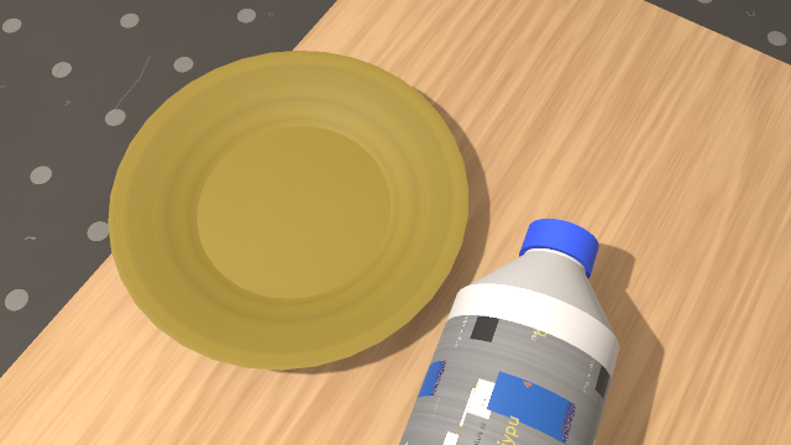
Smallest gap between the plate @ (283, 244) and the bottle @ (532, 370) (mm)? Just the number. 12
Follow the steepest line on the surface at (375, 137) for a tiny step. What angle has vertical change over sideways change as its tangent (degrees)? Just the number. 26
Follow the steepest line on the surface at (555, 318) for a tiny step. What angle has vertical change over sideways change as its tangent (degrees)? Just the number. 7
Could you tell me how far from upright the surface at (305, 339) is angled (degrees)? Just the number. 66
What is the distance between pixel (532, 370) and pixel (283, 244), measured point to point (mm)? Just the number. 137
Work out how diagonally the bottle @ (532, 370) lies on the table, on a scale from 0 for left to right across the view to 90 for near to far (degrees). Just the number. 68
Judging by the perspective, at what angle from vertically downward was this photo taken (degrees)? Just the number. 26
